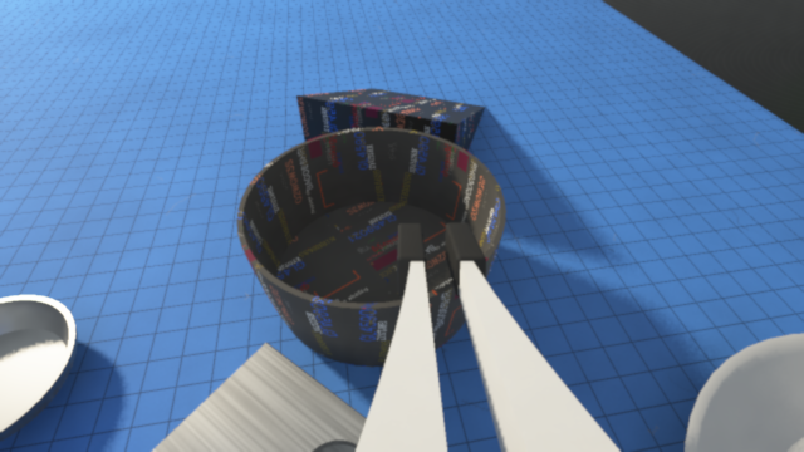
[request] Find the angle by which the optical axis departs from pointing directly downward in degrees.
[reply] 45 deg.
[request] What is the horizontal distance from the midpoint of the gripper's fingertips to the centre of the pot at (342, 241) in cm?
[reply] 4 centimeters.
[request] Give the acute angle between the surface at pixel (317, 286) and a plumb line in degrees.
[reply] 90 deg.
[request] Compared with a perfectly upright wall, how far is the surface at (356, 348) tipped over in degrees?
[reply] 8 deg.
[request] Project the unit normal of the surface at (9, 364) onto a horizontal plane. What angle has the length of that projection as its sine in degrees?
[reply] 0 deg.
